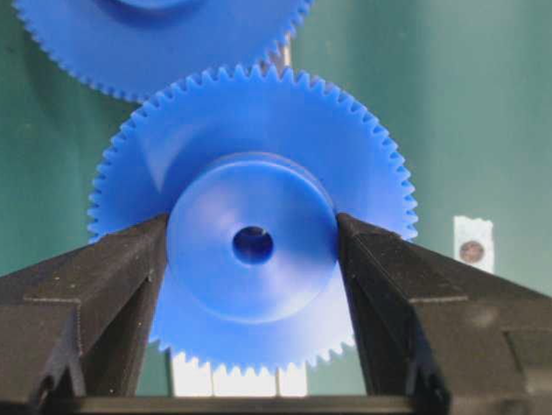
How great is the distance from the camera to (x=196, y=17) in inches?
7.71

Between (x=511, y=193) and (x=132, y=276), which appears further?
(x=511, y=193)

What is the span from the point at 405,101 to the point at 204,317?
138 millimetres

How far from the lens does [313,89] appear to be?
0.159 metres

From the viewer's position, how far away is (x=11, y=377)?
0.080 m

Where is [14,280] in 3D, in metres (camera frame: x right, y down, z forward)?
(-0.052, 0.015, 0.110)

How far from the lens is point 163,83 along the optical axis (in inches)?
7.88

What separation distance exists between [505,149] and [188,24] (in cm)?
14.5

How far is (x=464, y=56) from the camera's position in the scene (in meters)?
0.246

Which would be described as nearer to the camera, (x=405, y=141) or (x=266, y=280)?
(x=266, y=280)

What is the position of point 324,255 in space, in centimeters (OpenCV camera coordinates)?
(1.3, 1.3, 15.6)

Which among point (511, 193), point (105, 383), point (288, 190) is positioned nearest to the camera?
point (105, 383)

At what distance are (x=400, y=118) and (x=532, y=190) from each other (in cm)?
6.5

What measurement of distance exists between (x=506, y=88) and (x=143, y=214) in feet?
0.554

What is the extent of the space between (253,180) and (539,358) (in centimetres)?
8.5

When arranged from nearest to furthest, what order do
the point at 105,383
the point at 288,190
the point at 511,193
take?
1. the point at 105,383
2. the point at 288,190
3. the point at 511,193

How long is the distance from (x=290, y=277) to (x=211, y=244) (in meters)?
0.024

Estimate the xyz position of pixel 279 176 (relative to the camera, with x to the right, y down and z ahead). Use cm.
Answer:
(0.1, -0.8, 14.9)

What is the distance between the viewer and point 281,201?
0.497 ft

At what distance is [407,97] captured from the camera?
0.817ft

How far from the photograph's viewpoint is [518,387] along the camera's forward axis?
0.252ft

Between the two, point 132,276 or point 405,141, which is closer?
point 132,276

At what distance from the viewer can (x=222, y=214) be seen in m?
0.153
